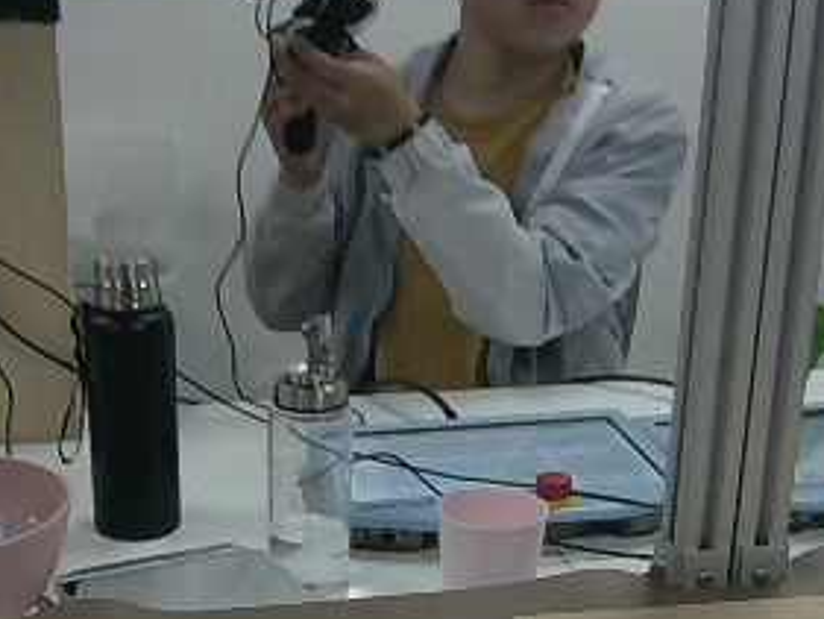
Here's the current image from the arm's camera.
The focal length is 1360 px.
[request] Reading this photo left to right like a line of text, which comes first, the pink cup or the black bottle at x=130, y=341?
[A] the pink cup [B] the black bottle
[reply] B
[request] Someone told to hand over the right one of the pink cup and the black bottle at x=130, y=341, as seen in this photo, gives the pink cup. Was that wrong?
[A] yes [B] no
[reply] B
[request] With y measured upward from the image's bottom edge, is the y of the black bottle at x=130, y=341 greater than the y of the pink cup?
[A] yes [B] no
[reply] A
